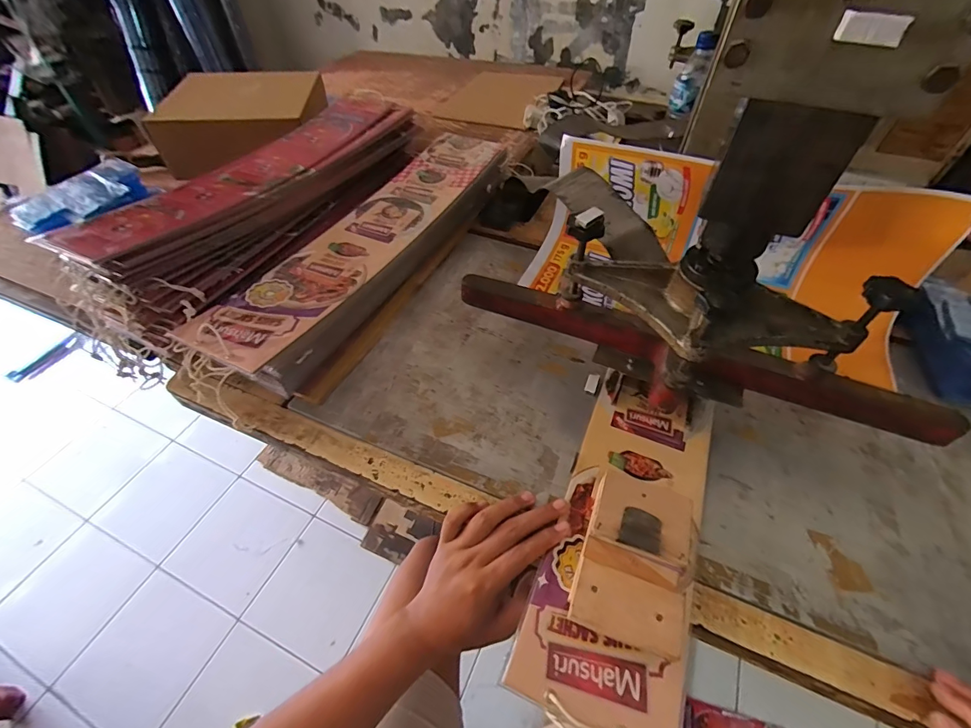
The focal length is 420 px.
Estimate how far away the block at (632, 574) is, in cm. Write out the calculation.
Opposite edges: (663, 484), (624, 644)
True size ≈ 13.6 cm
Apparent size = √((663 - 624)² + (644 - 484)²) = 165 px
Depth = focal length · true size / apparent size = 420 · 13.6 / 165 = 34.6 cm
